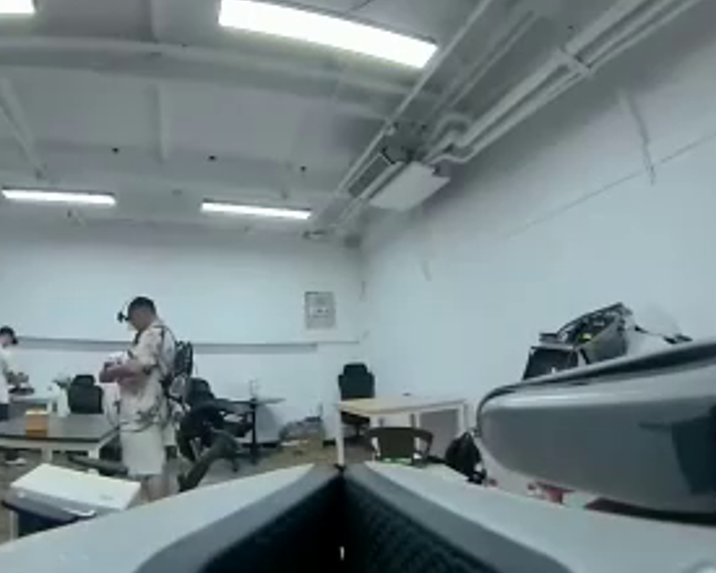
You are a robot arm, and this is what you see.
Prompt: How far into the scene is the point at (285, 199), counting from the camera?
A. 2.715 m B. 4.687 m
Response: B.

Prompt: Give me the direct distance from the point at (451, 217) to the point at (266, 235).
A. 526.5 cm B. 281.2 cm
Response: B.

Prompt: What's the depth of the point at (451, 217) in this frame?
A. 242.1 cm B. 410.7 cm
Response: B.

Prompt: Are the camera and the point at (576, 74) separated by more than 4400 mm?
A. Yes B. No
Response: B.

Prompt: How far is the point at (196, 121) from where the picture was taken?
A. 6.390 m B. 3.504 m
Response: B.

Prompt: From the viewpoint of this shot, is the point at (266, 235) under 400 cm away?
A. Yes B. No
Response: B.

